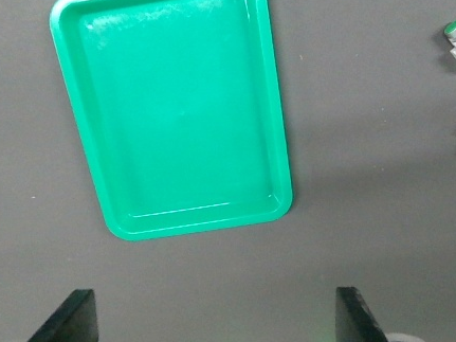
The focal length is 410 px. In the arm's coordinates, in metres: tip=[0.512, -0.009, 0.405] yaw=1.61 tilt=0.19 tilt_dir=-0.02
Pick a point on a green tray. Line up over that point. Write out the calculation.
Green tray: pixel (168, 59)
Where the gripper would land: (238, 124)
Gap right in the picture ≈ -0.089 m
Gap up in the picture ≈ 0.088 m
Picture right, in the arm's axes = (cos(yaw), sin(yaw)) = (cos(1.61), sin(1.61)) = (-0.039, 0.999)
Picture up, in the arm's axes = (-sin(yaw), cos(yaw)) = (-0.999, -0.039)
Move = gap right × picture right + gap up × picture up = -0.089 × (-0.039, 0.999) + 0.088 × (-0.999, -0.039) = (-0.084, -0.092) m
Goal = tip + move = (0.512, -0.009) + (-0.084, -0.092) = (0.428, -0.101) m
Distance to move = √((-0.084)² + (-0.092)²) = 0.125 m
Lined up before the move (within 0.02 m)? 0.125 ≥ 0.02, so no
